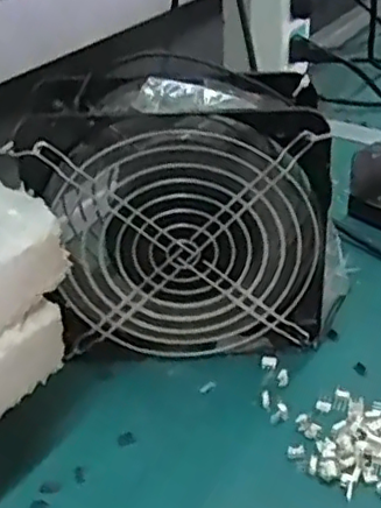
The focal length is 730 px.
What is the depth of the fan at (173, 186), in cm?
39.7
